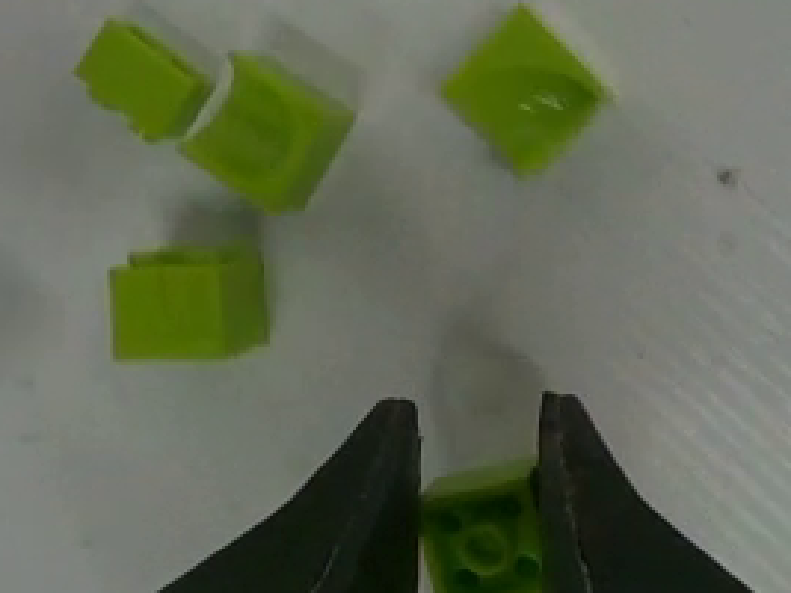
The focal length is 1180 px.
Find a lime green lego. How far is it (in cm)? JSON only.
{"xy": [522, 87], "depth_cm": 14.9}
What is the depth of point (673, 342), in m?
0.158
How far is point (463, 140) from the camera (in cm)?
16.1
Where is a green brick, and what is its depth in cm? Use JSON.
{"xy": [134, 72], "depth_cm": 16.2}
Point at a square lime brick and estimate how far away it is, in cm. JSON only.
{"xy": [481, 544], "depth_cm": 14.7}
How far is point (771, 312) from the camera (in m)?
0.156
